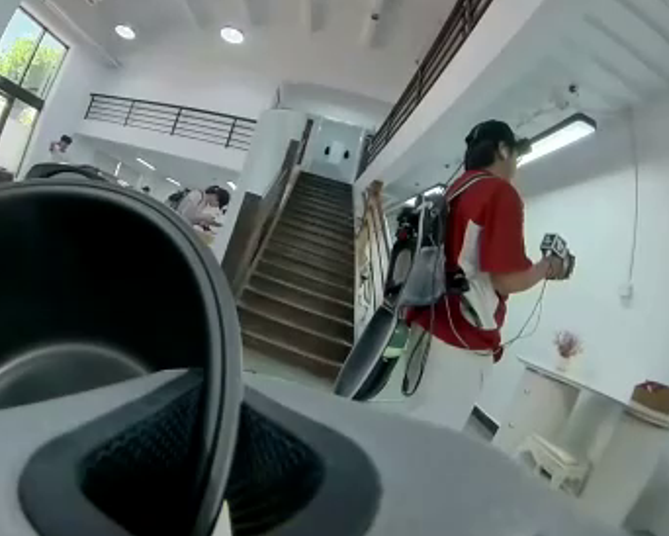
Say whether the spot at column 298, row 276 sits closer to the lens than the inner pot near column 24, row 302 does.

nope

